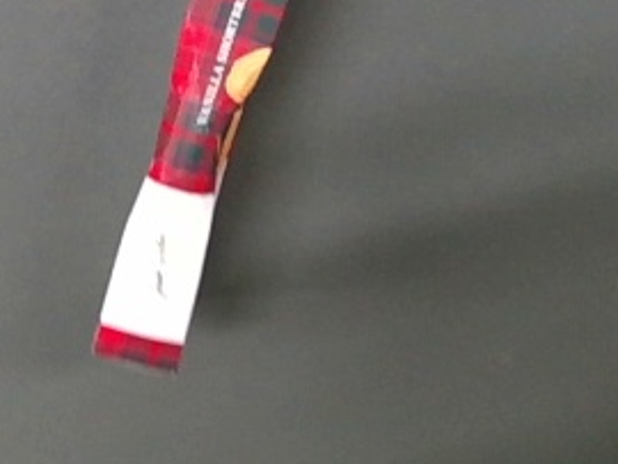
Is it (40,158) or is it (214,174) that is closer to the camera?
(214,174)

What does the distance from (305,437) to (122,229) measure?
0.548ft

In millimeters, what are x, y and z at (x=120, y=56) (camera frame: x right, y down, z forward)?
(-101, -94, 461)

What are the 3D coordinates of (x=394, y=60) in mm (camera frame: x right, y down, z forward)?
(44, -91, 478)

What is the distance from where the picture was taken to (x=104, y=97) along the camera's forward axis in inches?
18.36

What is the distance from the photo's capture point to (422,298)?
0.520m

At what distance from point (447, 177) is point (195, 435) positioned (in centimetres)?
21.1

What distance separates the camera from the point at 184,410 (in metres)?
0.525

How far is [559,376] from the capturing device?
21.33 inches

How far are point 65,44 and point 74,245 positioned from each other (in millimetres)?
112

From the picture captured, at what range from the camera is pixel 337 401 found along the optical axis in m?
0.533

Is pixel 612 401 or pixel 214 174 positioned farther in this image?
pixel 612 401

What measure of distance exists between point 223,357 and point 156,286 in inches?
5.26

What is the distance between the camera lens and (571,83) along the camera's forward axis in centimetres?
49.1

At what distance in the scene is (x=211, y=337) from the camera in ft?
1.685

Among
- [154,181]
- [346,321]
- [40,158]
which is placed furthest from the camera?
[346,321]

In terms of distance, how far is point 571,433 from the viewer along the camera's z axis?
55.4cm
